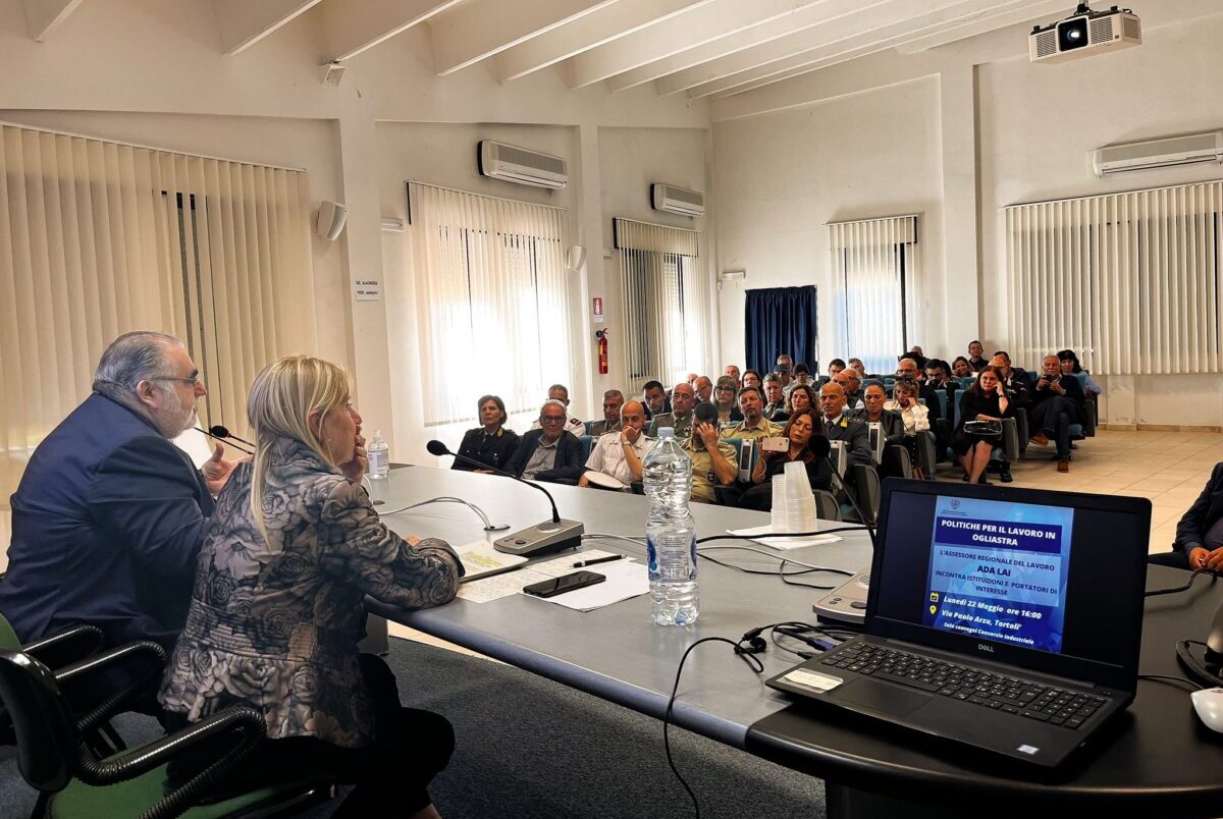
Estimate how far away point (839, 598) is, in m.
1.82
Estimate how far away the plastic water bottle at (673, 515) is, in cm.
191.1
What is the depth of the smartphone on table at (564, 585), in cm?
219.1
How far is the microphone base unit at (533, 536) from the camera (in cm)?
259.2
